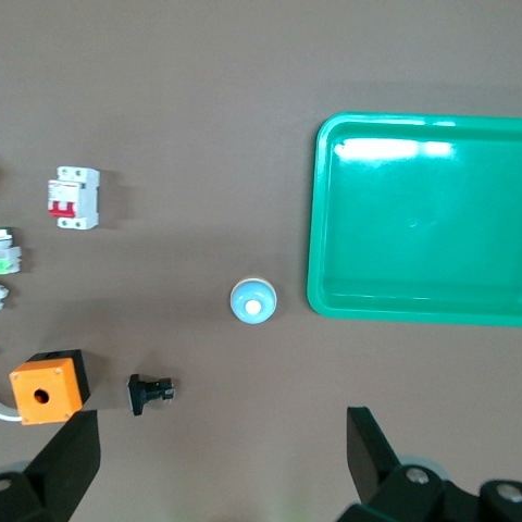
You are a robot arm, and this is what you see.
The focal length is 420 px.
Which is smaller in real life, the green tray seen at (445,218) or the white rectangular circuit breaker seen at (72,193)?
The white rectangular circuit breaker

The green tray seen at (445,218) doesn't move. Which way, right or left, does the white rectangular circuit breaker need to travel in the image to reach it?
Right

